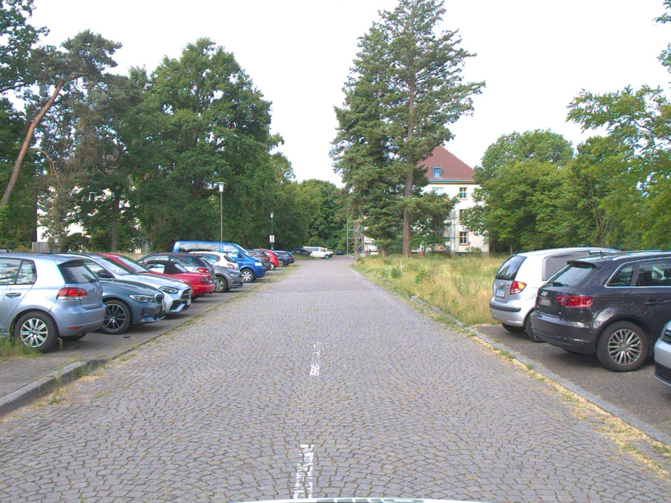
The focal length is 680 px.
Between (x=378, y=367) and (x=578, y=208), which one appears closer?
(x=378, y=367)

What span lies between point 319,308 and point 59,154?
48092mm

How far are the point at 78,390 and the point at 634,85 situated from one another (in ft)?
40.1

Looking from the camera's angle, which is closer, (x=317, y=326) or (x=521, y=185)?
(x=317, y=326)

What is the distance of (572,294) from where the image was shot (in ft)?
29.0

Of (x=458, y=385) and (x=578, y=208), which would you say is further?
(x=578, y=208)

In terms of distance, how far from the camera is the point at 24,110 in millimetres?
57307

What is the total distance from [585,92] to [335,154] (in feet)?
212

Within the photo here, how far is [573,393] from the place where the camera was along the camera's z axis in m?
7.68

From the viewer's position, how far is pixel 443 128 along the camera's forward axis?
7226cm

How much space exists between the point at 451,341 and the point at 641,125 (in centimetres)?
716

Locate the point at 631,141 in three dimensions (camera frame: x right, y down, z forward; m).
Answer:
(6.49, -2.30, 14.83)

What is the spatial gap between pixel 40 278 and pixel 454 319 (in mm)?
8550

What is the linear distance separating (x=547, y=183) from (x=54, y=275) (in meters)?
70.8

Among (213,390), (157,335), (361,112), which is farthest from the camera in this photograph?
(361,112)

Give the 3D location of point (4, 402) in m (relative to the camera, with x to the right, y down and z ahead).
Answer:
(-3.29, 1.43, 6.73)

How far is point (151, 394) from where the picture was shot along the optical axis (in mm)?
7328

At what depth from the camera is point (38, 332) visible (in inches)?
406

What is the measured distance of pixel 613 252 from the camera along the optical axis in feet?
31.0

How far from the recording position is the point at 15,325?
9.80 meters

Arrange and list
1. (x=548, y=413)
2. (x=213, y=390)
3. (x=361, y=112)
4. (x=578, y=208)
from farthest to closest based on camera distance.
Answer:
(x=361, y=112) → (x=578, y=208) → (x=213, y=390) → (x=548, y=413)

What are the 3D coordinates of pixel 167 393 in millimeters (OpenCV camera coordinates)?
(-1833, 1473, 7384)

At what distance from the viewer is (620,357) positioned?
8.55 meters
